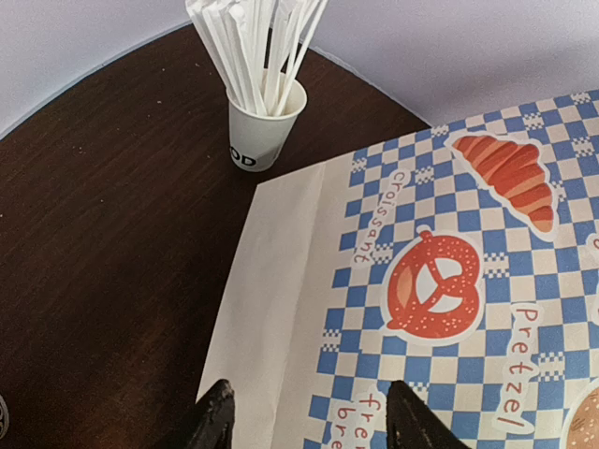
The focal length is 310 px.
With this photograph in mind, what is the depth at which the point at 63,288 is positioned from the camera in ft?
0.879

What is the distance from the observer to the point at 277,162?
0.417 meters

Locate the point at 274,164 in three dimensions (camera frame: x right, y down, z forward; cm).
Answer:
(-4.4, -9.4, 41.4)

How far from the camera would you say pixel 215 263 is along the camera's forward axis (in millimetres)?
333

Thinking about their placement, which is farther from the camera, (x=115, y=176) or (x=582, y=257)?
(x=115, y=176)

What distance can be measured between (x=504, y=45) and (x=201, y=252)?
22.89 inches

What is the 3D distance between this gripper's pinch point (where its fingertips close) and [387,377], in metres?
0.064

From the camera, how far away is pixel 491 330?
121 mm

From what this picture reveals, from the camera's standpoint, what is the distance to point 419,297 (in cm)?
15.1

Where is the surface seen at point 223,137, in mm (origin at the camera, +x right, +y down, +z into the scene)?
(-116, -132, 410)

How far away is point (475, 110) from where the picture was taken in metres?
0.530

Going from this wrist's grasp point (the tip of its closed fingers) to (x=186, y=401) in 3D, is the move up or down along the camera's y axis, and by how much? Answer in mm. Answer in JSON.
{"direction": "down", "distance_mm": 110}

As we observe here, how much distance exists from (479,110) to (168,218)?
577mm

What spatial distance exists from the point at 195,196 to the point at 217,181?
0.035 metres

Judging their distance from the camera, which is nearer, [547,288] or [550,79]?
[547,288]

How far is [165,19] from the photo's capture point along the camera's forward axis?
489 millimetres

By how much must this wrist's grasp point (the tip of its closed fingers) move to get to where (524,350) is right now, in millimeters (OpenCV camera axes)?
(92, -3, 14)

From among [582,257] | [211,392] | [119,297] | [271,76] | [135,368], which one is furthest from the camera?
[271,76]

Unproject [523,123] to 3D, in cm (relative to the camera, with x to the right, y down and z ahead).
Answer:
(12.9, -6.6, 15.0)

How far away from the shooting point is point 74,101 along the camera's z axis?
372 millimetres

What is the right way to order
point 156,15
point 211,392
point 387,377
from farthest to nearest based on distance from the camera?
point 156,15
point 387,377
point 211,392

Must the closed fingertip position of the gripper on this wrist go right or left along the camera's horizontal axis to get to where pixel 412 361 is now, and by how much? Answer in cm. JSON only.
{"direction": "right", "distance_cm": 4.9}

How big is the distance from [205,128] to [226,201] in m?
0.125

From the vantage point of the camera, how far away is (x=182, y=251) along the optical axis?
0.328 metres

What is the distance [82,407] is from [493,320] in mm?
350

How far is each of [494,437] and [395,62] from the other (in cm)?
63.4

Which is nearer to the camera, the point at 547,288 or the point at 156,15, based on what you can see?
the point at 547,288
